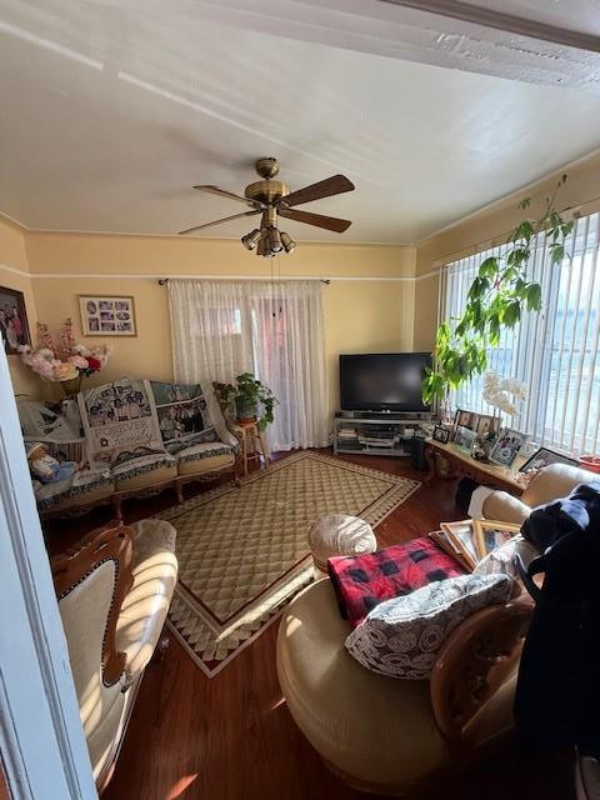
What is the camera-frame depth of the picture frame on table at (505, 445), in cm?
240.0
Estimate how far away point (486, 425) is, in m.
2.635
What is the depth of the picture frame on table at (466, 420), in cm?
283.6
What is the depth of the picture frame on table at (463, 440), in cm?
279.0
